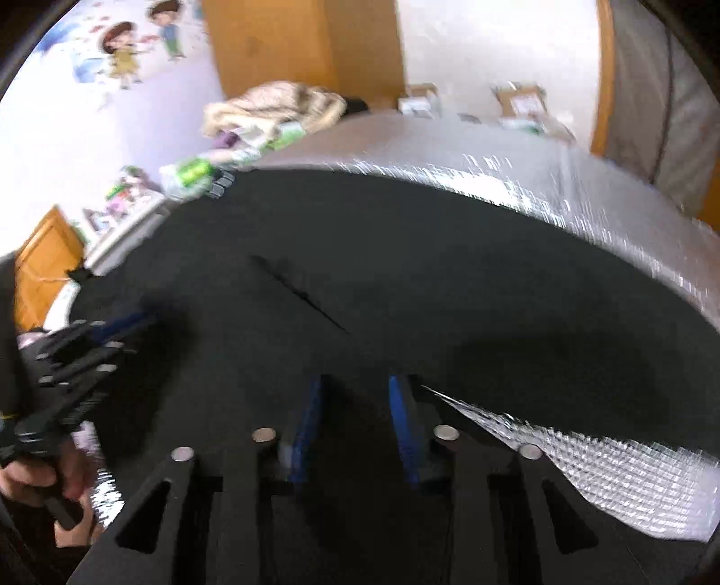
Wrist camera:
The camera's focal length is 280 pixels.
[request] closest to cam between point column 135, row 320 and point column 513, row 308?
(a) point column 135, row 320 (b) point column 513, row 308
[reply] b
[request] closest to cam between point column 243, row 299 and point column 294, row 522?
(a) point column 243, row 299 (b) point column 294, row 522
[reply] b
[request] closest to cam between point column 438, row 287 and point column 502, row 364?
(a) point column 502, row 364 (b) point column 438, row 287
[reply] a
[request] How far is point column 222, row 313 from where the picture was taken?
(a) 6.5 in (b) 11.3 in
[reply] a
